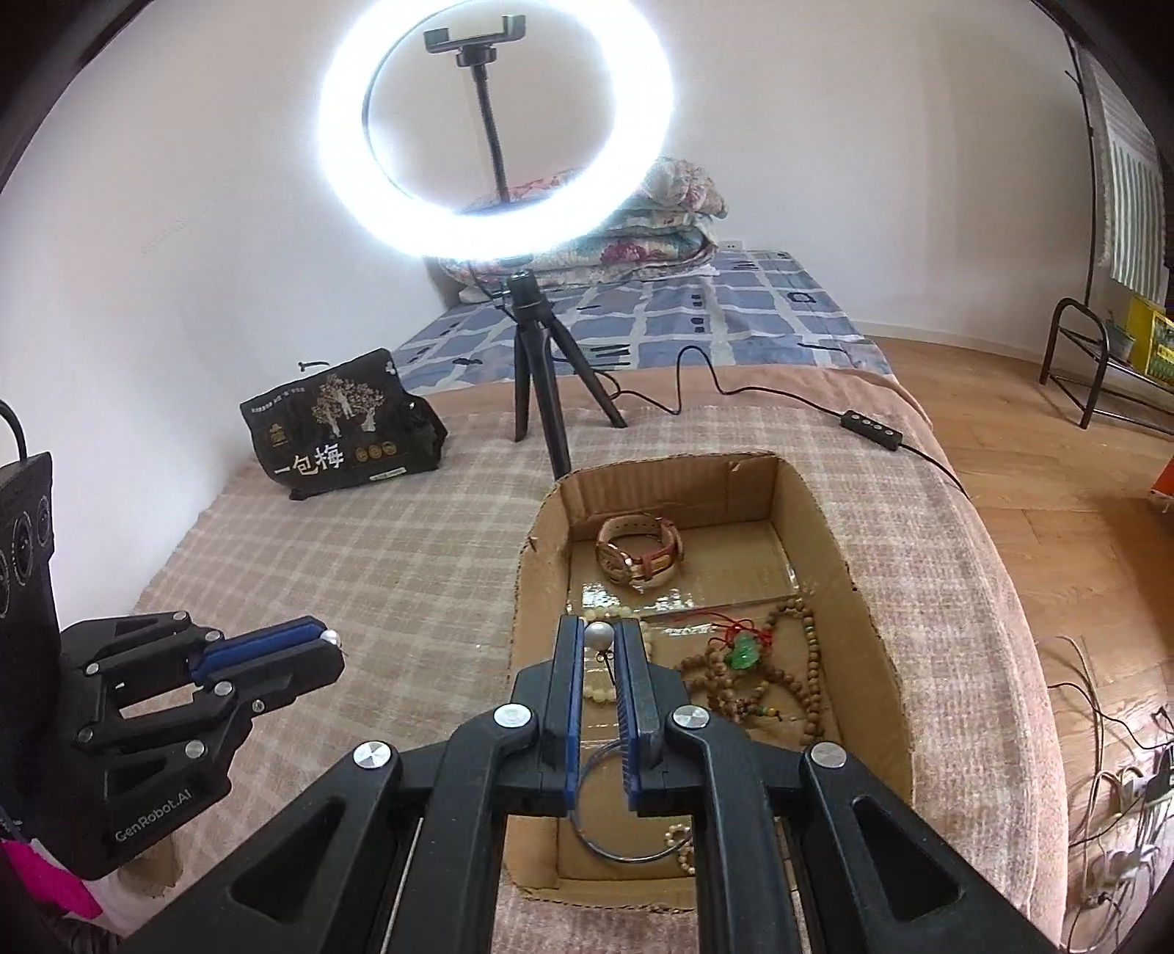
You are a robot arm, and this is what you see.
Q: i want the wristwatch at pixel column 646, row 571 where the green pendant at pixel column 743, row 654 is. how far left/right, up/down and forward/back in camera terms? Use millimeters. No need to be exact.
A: right: 52, down: 43 and back: 47
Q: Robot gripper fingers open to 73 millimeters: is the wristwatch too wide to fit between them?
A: no
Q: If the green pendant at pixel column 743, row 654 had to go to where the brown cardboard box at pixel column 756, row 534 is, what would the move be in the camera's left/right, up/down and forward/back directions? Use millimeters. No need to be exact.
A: right: 34, up: 64 and forward: 76
